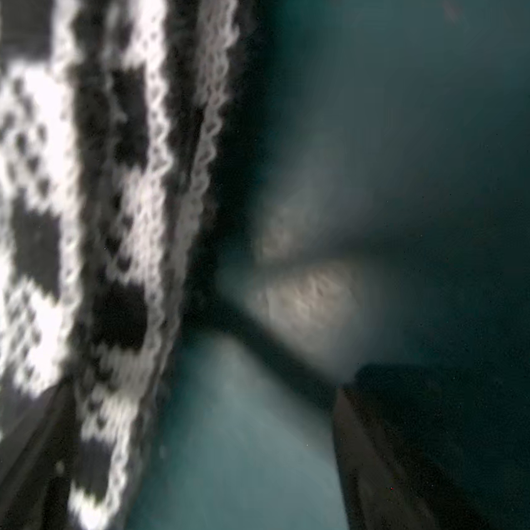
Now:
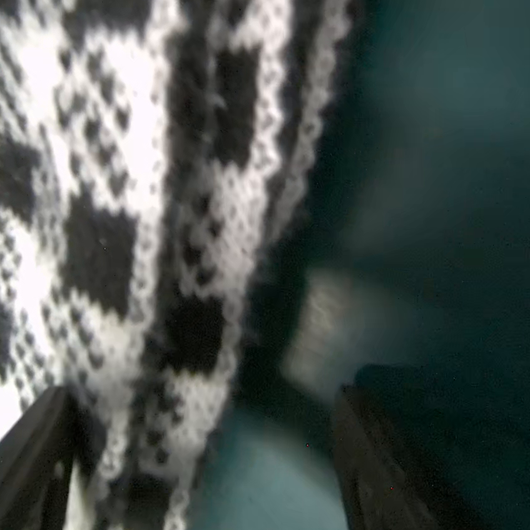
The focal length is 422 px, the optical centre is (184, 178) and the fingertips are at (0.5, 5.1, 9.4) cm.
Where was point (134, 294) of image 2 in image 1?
[63, 281]
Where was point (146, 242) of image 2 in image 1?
[69, 236]
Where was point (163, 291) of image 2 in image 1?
[87, 277]
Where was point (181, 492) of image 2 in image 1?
[120, 450]
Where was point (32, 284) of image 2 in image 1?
out of view
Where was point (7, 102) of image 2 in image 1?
out of view
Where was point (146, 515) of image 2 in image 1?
[92, 472]
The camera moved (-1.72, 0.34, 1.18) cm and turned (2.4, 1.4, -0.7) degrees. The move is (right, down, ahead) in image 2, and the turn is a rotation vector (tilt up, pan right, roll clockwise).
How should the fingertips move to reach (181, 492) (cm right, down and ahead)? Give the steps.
Match in image 1: (120, 450)
Lens distortion: small
Without the rotation = (120, 450) rotated by (-2.4, -1.4, 0.7) degrees = (104, 476)
Shift in x = 104 − 181 = -77 px
Pixels from centre = 104 − 184 = -80 px
Depth = (focal length × move right − pixels from centre × move ahead) ÷ shift = (422 × (-1.72) − (-80) × 1.18) ÷ (-77) = (-725.84 − (-94.4)) ÷ (-77) = -631.44 ÷ (-77) = 8.2 cm
Right of the camera ≈ -0.1 cm
Down from the camera ≈ 5.7 cm
Offset = (right, down, depth) − fingertips = (-0.1, 5.7, 8.2) − (0.5, 5.1, 9.4) = (-0.6, 0.6, -1.2) cm
Would closing now pinch that exact spot? yes
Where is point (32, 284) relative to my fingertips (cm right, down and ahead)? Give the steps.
Match in image 1: out of view, so can't triangulate
Depth ≈ 9.9 cm
Right of the camera ≈ -3.6 cm
Down from the camera ≈ 2.3 cm
Offset = (right, down, depth) − fingertips = (-3.6, 2.3, 9.9) − (0.5, 5.1, 9.4) = (-4.1, -2.8, 0.5) cm
Would closing now pinch that exact spot? no
